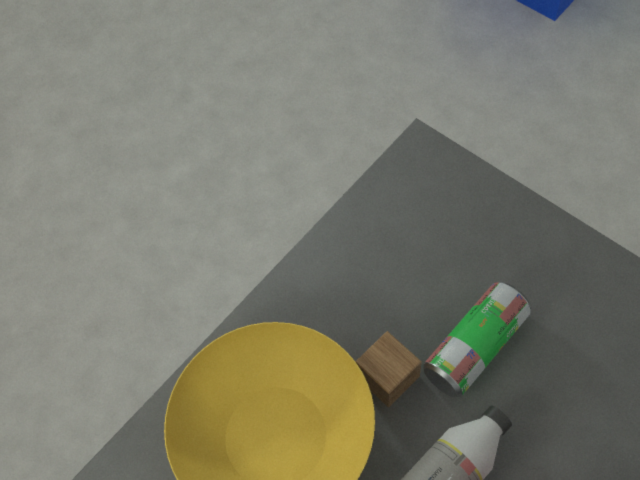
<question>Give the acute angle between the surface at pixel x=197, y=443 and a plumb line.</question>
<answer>49°</answer>
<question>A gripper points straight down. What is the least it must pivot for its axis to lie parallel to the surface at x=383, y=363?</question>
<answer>90°</answer>
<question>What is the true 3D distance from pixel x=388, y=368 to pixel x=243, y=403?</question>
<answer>0.17 meters</answer>
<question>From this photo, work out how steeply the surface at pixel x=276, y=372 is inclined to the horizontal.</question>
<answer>34°</answer>
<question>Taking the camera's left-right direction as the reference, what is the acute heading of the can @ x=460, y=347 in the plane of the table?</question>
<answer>48°</answer>
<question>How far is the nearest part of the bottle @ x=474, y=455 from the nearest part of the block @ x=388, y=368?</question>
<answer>0.07 meters</answer>
